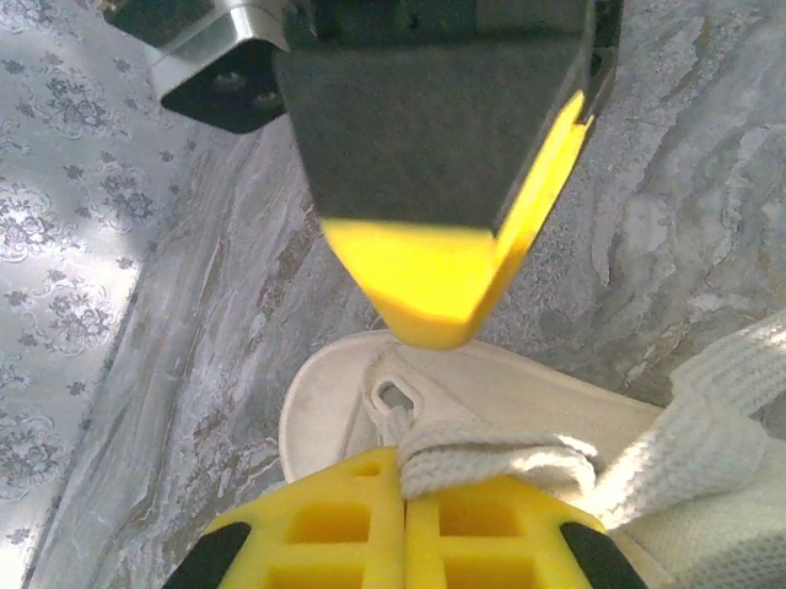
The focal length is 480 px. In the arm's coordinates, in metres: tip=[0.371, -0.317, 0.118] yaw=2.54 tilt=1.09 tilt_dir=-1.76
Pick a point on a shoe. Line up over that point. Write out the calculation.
Shoe: pixel (683, 479)
Going straight down, the gripper lands at: (581, 509)
Error right in the picture ≈ 0.043 m
Error up in the picture ≈ -0.001 m
Picture right, in the arm's axes = (cos(yaw), sin(yaw)) = (cos(2.54), sin(2.54)) = (-0.824, 0.566)
Picture up, in the arm's axes = (-sin(yaw), cos(yaw)) = (-0.566, -0.824)
Move = error right * picture right + error up * picture up = 0.043 * (-0.824, 0.566) + (-0.001) * (-0.566, -0.824) = (-0.035, 0.025) m
Target = tip + move = (0.371, -0.317) + (-0.035, 0.025) = (0.336, -0.292) m
Length of the move = sqrt((-0.035)^2 + 0.025^2) = 0.043 m
Already lined up (within 0.02 m)? 0.043 >= 0.02, so no
